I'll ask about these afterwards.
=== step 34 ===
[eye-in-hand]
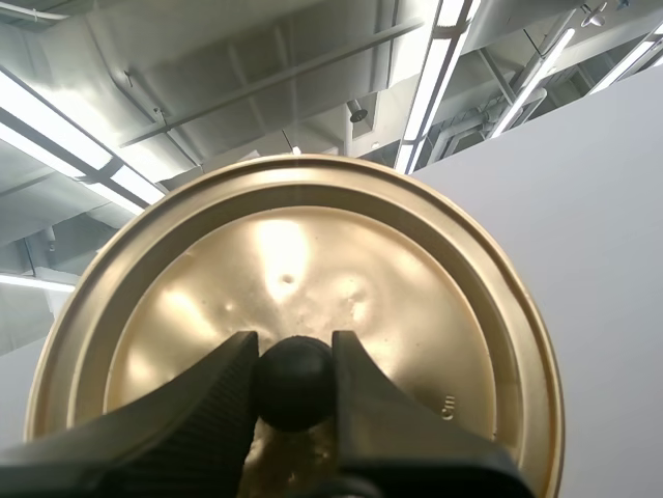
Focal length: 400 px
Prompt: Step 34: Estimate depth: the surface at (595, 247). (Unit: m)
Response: 0.35 m

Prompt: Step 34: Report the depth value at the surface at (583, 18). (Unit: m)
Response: 2.06 m

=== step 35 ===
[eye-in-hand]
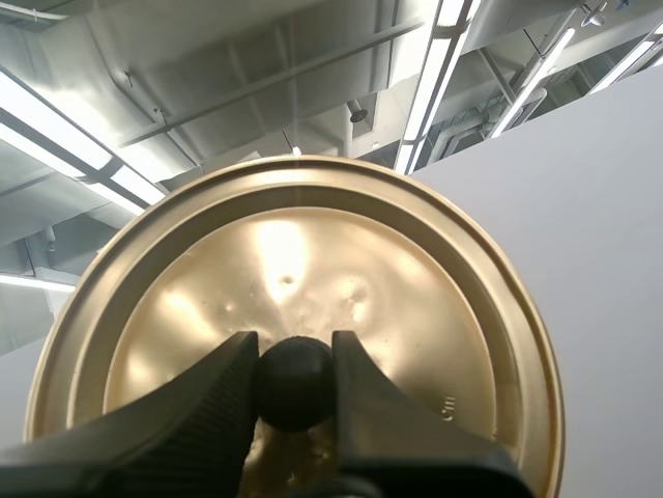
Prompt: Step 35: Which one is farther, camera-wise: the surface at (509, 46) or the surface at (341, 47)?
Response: the surface at (509, 46)

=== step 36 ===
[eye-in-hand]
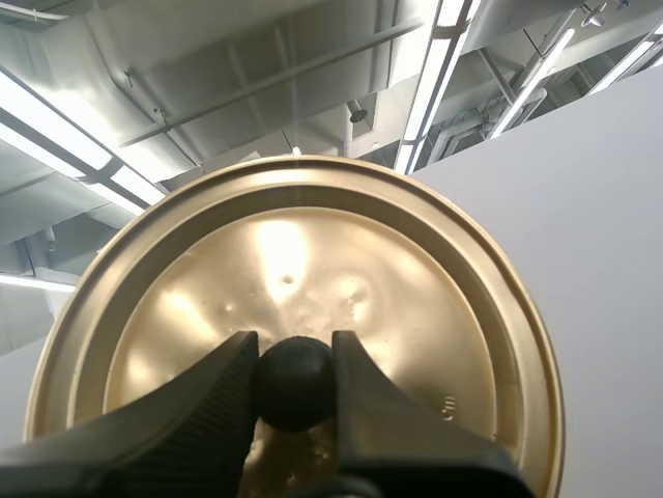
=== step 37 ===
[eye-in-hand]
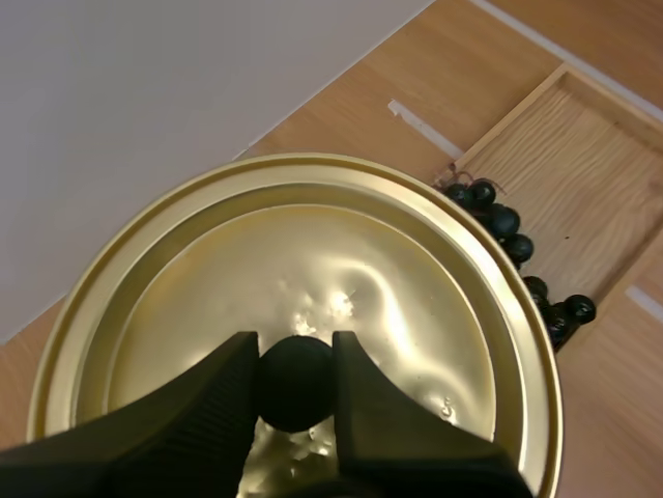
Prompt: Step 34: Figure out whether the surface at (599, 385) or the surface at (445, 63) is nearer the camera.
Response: the surface at (599, 385)

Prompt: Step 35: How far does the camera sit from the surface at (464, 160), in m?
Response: 0.40 m

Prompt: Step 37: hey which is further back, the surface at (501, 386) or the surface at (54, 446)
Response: the surface at (501, 386)

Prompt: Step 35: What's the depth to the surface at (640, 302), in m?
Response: 0.32 m

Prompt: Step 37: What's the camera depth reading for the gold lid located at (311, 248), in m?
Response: 0.15 m

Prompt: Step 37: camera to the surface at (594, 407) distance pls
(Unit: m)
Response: 0.29 m

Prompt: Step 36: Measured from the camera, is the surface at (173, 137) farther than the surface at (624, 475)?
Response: yes

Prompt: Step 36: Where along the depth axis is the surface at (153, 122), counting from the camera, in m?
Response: 1.79 m

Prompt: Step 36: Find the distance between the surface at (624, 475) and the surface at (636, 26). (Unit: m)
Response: 2.97 m

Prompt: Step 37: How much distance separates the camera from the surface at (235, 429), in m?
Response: 0.10 m

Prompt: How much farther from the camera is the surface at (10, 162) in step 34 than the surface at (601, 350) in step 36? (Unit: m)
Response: 1.35 m

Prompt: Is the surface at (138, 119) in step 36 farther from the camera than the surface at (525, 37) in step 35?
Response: no

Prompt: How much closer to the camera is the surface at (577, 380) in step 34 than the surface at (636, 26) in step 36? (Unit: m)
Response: 2.03 m

